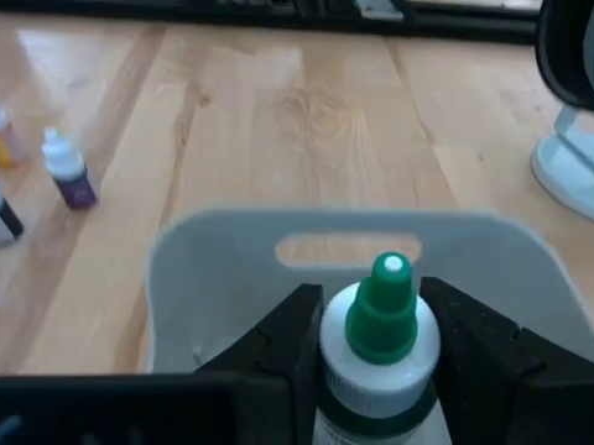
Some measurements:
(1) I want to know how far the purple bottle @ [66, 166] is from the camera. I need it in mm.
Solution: Depth: 218 mm.
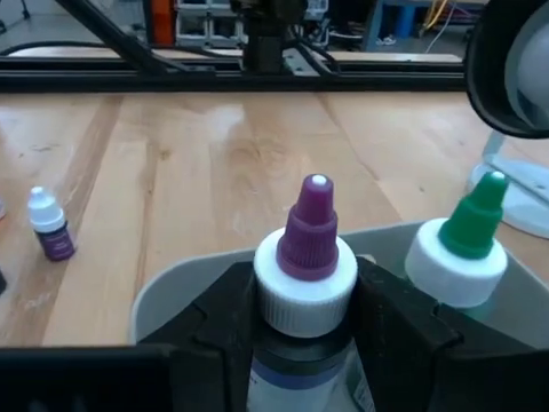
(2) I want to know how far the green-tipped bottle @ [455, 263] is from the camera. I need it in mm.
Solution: Depth: 109 mm.
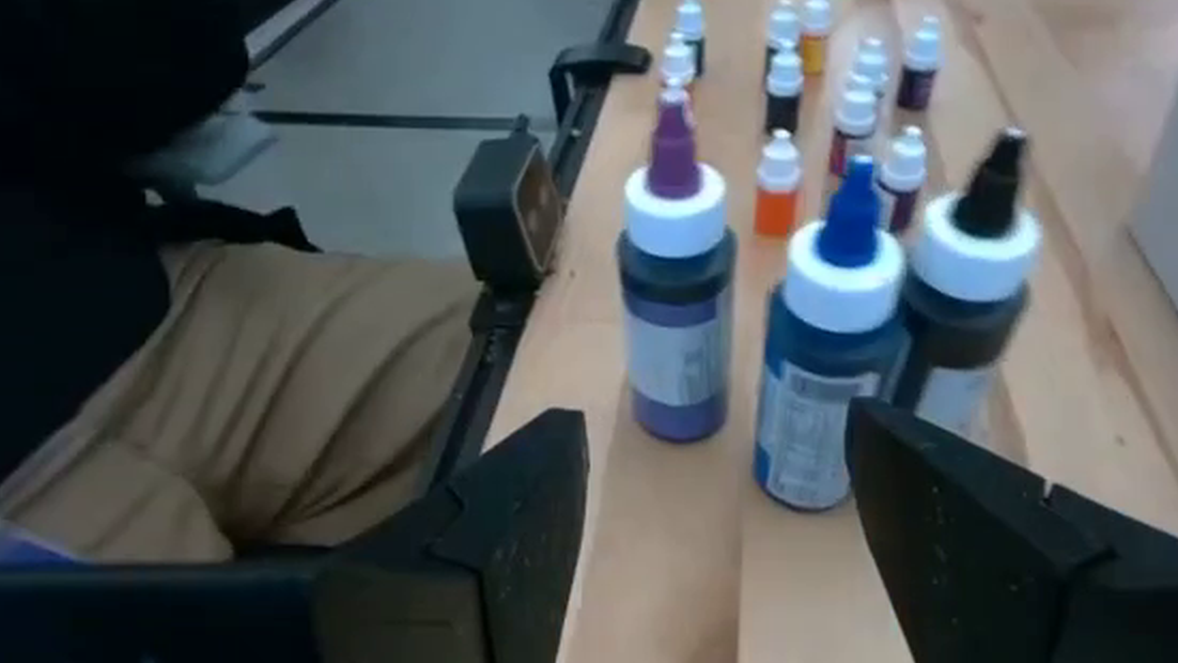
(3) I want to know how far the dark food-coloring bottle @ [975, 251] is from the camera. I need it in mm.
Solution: Depth: 164 mm.
